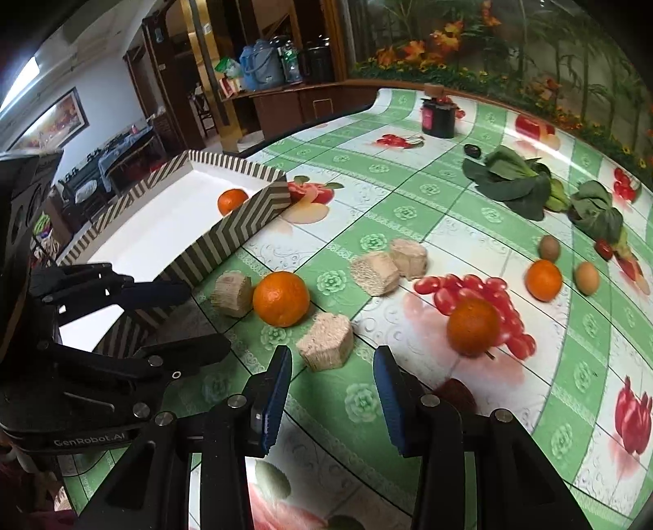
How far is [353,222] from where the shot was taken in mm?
210

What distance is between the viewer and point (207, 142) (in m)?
3.103

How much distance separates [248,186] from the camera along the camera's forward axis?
0.848 feet

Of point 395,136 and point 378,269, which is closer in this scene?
point 378,269

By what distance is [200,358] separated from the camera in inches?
4.48

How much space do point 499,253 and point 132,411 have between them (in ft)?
0.807

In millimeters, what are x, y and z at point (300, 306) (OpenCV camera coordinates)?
(-16, 9, 143)

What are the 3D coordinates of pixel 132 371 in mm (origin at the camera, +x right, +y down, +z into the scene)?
(-82, 34, 77)

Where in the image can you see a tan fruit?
(587, 277)

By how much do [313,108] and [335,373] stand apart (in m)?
1.456

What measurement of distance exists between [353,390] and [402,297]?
0.068 meters

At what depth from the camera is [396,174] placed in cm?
25.3

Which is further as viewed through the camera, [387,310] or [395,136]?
[395,136]

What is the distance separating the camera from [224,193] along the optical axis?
220mm

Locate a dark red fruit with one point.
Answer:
[453,391]

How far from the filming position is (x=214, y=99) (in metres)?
1.506

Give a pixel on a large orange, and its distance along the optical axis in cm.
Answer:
(281,298), 13.8 cm

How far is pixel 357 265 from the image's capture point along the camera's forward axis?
157 mm

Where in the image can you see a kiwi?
(549, 248)

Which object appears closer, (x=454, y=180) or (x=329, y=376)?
(x=329, y=376)

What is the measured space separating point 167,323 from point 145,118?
16.382 feet
